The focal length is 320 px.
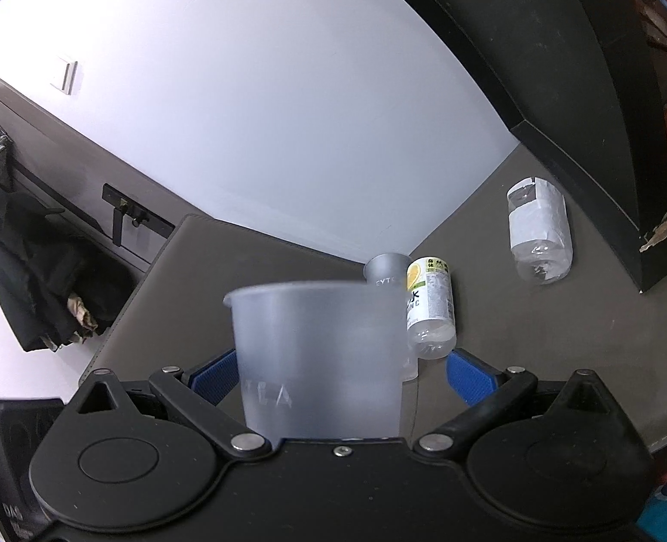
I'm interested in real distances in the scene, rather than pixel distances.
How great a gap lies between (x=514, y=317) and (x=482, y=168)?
0.28 m

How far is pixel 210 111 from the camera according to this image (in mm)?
453

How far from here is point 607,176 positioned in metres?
0.21

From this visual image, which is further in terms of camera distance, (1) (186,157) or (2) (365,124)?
(1) (186,157)

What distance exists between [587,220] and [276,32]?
460 millimetres

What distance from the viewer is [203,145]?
498mm

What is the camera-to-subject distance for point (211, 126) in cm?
47.2

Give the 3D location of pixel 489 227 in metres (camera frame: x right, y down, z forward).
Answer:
(0.213, -0.061, 0.403)

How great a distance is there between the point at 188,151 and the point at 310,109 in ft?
0.78

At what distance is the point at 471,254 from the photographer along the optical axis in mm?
413

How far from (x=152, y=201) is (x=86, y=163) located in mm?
210

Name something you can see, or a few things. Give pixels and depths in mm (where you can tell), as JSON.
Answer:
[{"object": "white wall", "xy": [290, 118], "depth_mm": 454}, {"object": "yellow-labelled bottle", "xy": [430, 307], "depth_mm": 366}, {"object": "cup", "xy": [316, 354]}, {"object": "table", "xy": [484, 255], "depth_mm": 389}]

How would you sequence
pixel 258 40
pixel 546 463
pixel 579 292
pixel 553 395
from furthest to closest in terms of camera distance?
1. pixel 258 40
2. pixel 579 292
3. pixel 553 395
4. pixel 546 463

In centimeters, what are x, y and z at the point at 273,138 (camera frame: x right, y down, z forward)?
(-9.8, -21.3, 48.1)

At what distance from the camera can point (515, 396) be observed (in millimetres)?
72

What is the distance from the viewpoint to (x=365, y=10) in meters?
0.32

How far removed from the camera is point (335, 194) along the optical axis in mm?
540

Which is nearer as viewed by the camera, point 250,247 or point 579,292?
point 579,292
